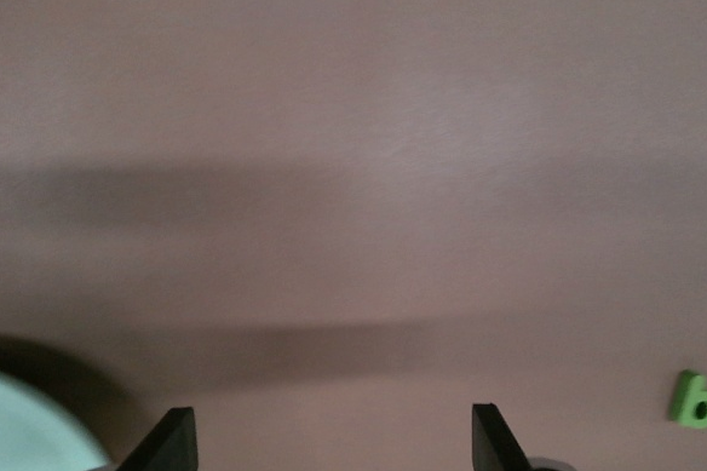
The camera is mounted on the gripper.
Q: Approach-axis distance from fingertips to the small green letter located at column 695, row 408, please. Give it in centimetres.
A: Approximately 11.2 centimetres.
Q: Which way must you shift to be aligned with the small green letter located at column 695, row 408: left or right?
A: Right.
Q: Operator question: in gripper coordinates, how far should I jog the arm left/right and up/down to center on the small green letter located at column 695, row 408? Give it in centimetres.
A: Right by 21.3 centimetres and down by 5.6 centimetres.
